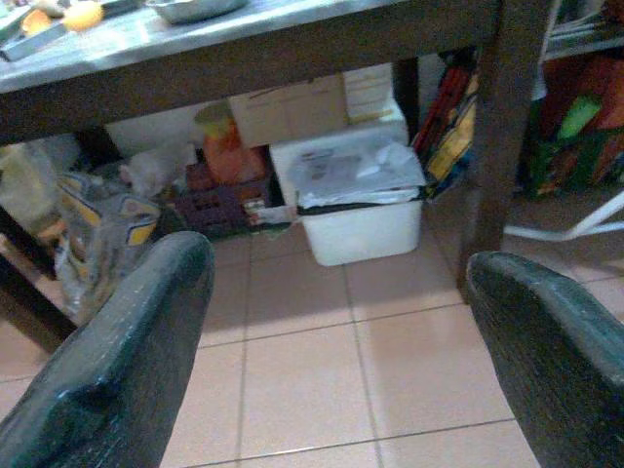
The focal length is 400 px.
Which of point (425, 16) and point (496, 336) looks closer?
point (496, 336)

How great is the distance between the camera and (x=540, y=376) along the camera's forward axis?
0.072 m

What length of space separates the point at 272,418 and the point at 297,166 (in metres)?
0.624

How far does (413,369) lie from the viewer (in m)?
0.874

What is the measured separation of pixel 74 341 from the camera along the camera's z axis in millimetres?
61

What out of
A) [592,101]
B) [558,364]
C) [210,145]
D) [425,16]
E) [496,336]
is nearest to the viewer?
[558,364]

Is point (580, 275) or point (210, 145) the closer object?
point (580, 275)

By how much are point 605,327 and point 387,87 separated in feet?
3.655

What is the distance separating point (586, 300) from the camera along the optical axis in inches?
2.72

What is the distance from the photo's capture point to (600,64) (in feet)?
3.005

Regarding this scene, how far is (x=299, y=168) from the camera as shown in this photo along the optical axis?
1.057 metres

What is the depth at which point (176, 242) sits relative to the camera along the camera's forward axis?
8.9cm

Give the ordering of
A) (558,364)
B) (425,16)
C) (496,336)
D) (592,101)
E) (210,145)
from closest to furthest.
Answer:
(558,364) → (496,336) → (425,16) → (592,101) → (210,145)

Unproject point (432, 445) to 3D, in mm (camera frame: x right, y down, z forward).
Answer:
(226, 412, 761)

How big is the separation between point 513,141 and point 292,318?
2.160ft

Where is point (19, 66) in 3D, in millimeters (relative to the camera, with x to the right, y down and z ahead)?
(-408, -228, 544)

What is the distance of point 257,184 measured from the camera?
121.5 cm

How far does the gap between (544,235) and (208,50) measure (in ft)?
2.884

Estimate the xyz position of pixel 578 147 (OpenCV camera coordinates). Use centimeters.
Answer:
(68.0, -21.9, 101.6)

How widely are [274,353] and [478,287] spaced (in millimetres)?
928

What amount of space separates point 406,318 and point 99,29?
0.853 meters

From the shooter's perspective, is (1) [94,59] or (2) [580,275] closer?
(1) [94,59]

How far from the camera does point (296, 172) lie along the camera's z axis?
1.047m
